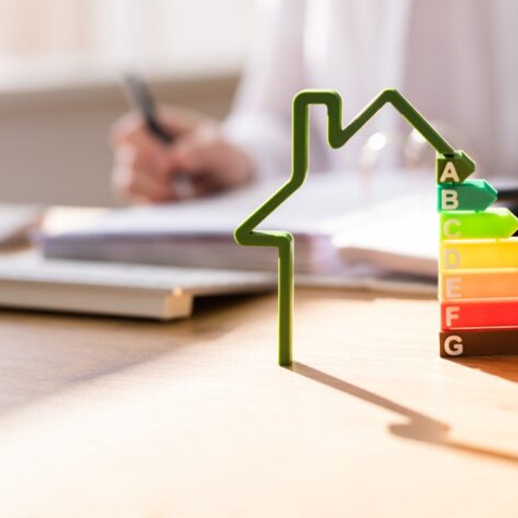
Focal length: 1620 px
Query: depth of the pen at (154, 126)
In cm, please.
Result: 105.0 centimetres.
Query: Estimate the distance from the camera to the green house outline model at (299, 179). In cm, please.
Result: Around 61.5 centimetres.
Query: How far does the camera sit from the red arrow bar at (512, 312)? In cm, please.
Result: Looks like 62.8 centimetres.
Query: What distance separates the open notebook at (222, 217) from the camera? In cm, please.
Result: The camera is 85.9 centimetres from the open notebook at (222, 217).
Query: In terms of distance to the camera, which is greater: the spot at (342, 407) or the spot at (504, 24)?
Result: The spot at (504, 24) sits farther back.
Query: Give the depth of the colorful arrow stack at (496, 278) relative to the camera. In cm, please.
Result: Around 62.5 centimetres.
Query: Taking depth into account, what's the distance between the colorful arrow stack at (496, 278) and the green house outline model at (299, 179)? In cm, please.
Result: I get 8.6 centimetres.
Query: depth from camera for the spot at (485, 379)
In cm, please.
Result: Roughly 60.6 centimetres from the viewpoint.
